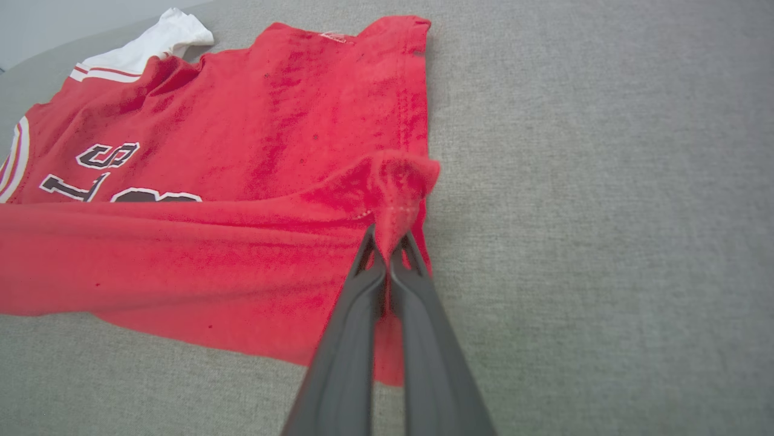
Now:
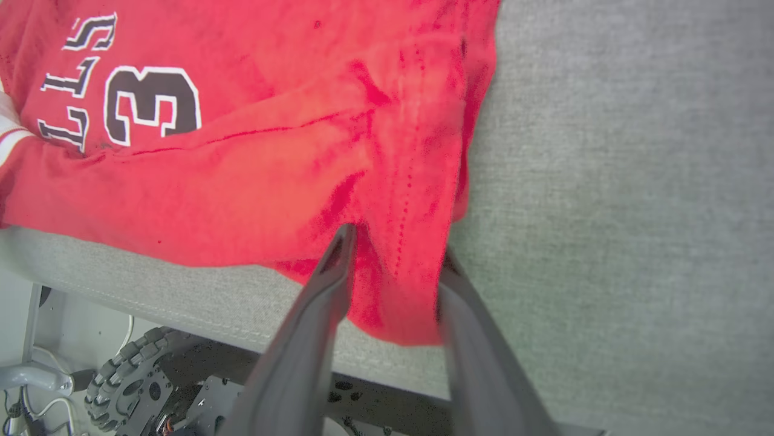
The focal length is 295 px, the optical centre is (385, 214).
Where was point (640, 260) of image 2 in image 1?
out of view
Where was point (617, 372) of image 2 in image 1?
out of view
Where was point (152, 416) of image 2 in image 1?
out of view
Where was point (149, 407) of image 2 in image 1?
out of view
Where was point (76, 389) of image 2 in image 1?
out of view
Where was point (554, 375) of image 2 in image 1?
out of view
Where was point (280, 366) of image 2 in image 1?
on the gripper
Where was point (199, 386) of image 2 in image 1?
out of view
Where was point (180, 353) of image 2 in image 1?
out of view
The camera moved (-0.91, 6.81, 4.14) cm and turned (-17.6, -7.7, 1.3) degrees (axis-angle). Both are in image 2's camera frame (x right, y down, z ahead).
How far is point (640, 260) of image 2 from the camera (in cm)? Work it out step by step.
Match in image 1: out of view, so can't triangulate
Estimated depth ≈ 9.1 cm
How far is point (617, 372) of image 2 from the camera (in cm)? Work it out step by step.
Match in image 1: out of view, so can't triangulate
Estimated depth ≈ 9.3 cm
